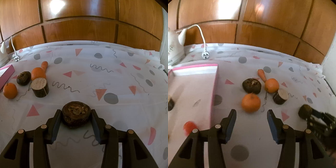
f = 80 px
Please report the distance between the lens and the dark brown fruit at (76,114). Use a full sentence.

Looking through the camera, the dark brown fruit at (76,114) is about 10.0 cm away.

Give me the depth of the spot at pixel (29,127). Use a full sentence.

Seen from the camera, the spot at pixel (29,127) lies at a depth of 9.3 cm.

Check: the spot at pixel (83,34) nearer than 20 cm to camera? Answer yes or no.

no

Q: distance between the spot at pixel (21,108) and the dark brown fruit at (76,114)? Use a full sentence.

The estimated distance from the dark brown fruit at (76,114) to the spot at pixel (21,108) is 11.3 cm.

